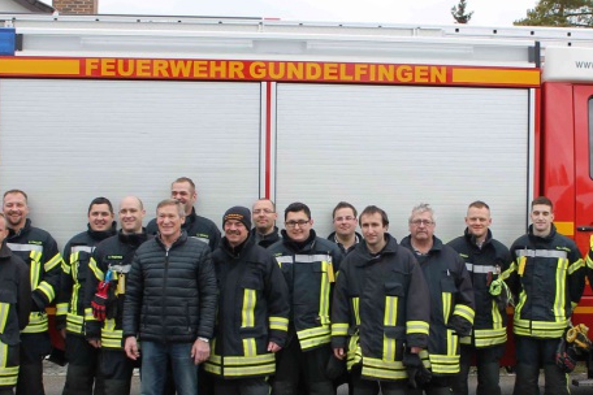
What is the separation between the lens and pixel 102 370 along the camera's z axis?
6.00 m

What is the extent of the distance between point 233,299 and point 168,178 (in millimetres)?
1229

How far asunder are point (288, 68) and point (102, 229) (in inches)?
67.7

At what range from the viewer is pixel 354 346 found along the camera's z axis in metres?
5.70

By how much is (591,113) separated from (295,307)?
261 cm

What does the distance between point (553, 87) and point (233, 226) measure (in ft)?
8.52

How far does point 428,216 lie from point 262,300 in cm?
122

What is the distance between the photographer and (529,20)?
96.6 ft

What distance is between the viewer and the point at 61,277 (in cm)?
617

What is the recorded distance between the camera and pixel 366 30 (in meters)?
6.84

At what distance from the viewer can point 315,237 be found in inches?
235

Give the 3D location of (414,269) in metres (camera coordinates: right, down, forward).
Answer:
(0.74, 0.45, 5.63)

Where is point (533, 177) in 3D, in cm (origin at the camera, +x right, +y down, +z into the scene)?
(172, -15, 645)

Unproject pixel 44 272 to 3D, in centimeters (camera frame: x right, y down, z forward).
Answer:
(-168, 50, 615)

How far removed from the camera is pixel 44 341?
20.4 ft

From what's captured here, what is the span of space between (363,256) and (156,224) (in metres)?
1.36

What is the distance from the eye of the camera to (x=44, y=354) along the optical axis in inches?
247

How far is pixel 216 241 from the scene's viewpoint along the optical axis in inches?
245
